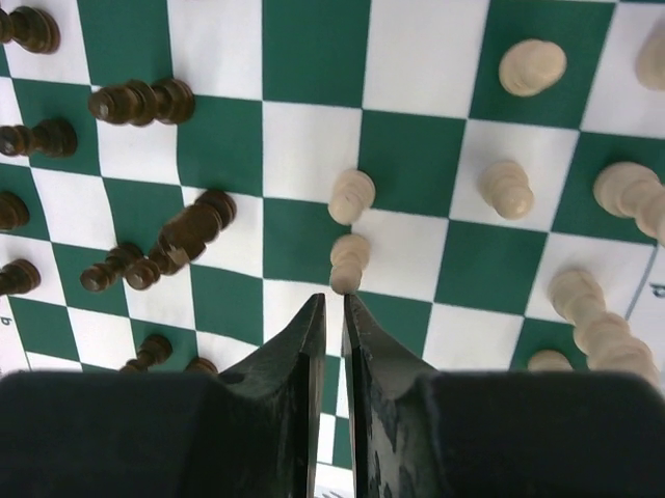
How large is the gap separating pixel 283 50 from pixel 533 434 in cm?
14.6

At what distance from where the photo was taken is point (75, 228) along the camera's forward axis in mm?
192

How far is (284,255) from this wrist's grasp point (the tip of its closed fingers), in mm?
38

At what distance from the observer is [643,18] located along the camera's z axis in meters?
0.12

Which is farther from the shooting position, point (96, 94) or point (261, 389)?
point (96, 94)

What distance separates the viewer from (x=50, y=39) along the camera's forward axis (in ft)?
0.51

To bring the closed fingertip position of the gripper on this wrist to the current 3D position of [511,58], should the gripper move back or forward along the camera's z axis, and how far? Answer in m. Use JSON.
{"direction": "back", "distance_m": 0.025}

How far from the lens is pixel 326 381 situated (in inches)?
7.83

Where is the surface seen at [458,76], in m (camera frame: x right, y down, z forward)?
(0.041, -0.060, 0.136)

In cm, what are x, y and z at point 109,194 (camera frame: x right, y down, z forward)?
(-10.2, -2.6, 18.1)

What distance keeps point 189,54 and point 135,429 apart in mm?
153

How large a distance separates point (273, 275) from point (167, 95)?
0.269 feet

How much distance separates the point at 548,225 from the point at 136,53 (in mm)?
169

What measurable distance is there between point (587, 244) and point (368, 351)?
10.7 cm

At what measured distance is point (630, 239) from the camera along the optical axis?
5.76 inches

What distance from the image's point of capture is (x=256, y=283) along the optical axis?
0.603 feet

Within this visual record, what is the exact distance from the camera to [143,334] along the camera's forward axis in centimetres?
21.0

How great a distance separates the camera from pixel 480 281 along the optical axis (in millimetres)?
164

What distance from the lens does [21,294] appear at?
0.22 m

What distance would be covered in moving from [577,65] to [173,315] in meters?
0.20

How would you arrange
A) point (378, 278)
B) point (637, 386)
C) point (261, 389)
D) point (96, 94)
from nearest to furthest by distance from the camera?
point (637, 386) → point (261, 389) → point (96, 94) → point (378, 278)

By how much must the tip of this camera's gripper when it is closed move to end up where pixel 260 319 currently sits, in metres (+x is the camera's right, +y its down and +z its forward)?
(-0.034, 0.011, 0.042)

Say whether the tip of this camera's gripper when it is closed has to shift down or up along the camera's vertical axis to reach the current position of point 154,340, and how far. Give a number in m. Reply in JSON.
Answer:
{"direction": "down", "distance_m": 0.025}

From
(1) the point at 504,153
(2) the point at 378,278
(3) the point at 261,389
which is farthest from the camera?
(2) the point at 378,278

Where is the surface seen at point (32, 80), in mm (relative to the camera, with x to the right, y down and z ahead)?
(-126, -72, 167)

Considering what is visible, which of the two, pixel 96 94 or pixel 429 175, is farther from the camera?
pixel 429 175

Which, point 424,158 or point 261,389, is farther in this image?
point 424,158
